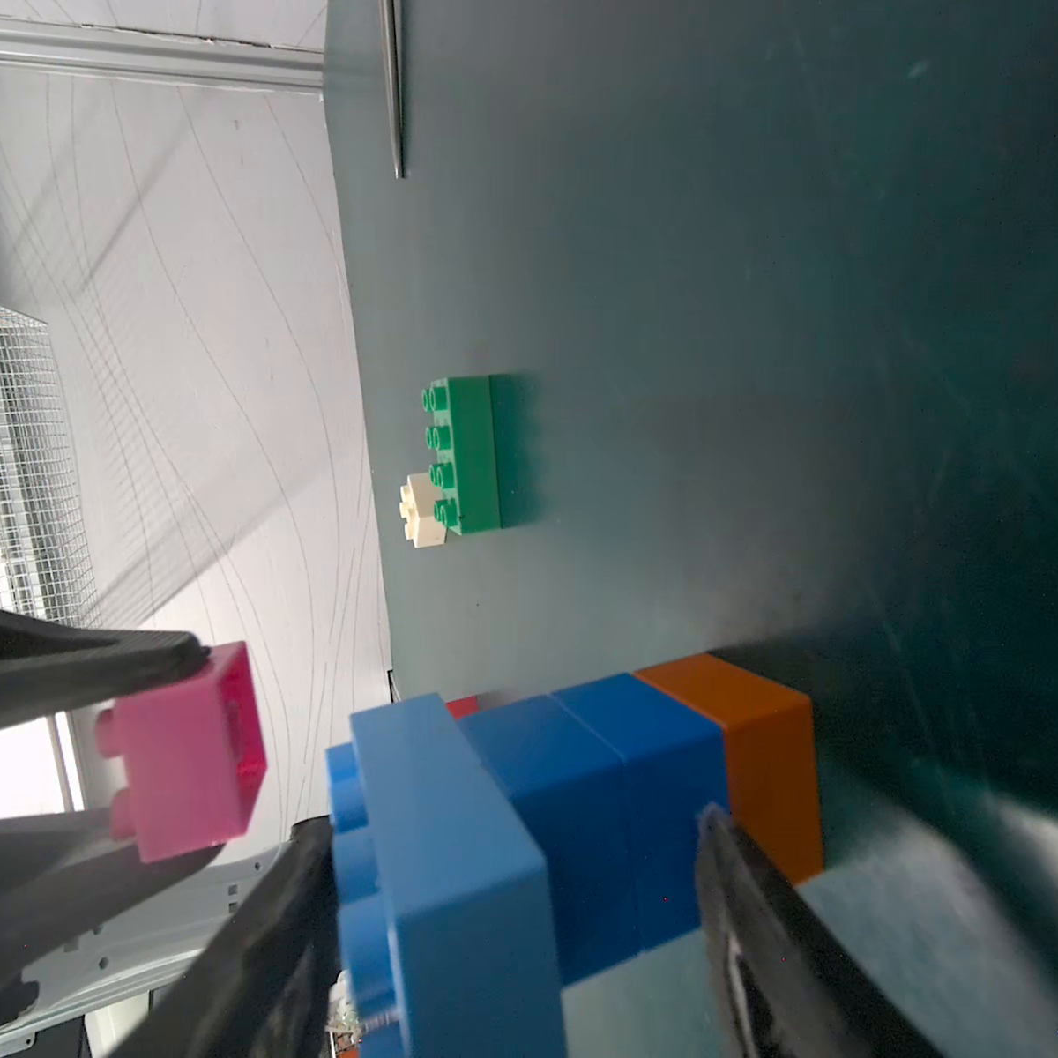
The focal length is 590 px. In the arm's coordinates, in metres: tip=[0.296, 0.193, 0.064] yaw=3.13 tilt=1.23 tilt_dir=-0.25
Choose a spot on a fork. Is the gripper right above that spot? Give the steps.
Fork: pixel (396, 93)
Spot straight below the gripper: (787, 779)
Error right in the image ≈ -0.325 m
Error up in the image ≈ 0.221 m
Image right, in the arm's axes = (cos(yaw), sin(yaw)) = (cos(3.13), sin(3.13)) = (-1.000, 0.012)
Image up, in the arm's axes = (-sin(yaw), cos(yaw)) = (-0.012, -1.000)
Move = error right × image right + error up × image up = -0.325 × (-1.000, 0.012) + 0.221 × (-0.012, -1.000) = (0.322, -0.225) m
New position = tip + move = (0.296, 0.193) + (0.322, -0.225) = (0.618, -0.032) m
Length of the move = √(0.322² + (-0.225)²) = 0.393 m
Lined up (within 0.02 m)? 0.393 ≥ 0.02, so no
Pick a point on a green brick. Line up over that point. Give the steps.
Green brick: pixel (467, 458)
Spot straight below the gripper: (787, 779)
Error right in the image ≈ -0.169 m
Error up in the image ≈ 0.036 m
Image right, in the arm's axes = (cos(yaw), sin(yaw)) = (cos(3.13), sin(3.13)) = (-1.000, 0.012)
Image up, in the arm's axes = (-sin(yaw), cos(yaw)) = (-0.012, -1.000)
Move = error right × image right + error up × image up = -0.169 × (-1.000, 0.012) + 0.036 × (-0.012, -1.000) = (0.169, -0.038) m
New position = tip + move = (0.296, 0.193) + (0.169, -0.038) = (0.465, 0.155) m
Length of the move = √(0.169² + (-0.038)²) = 0.173 m
Already lined up (within 0.02 m)? 0.173 ≥ 0.02, so no
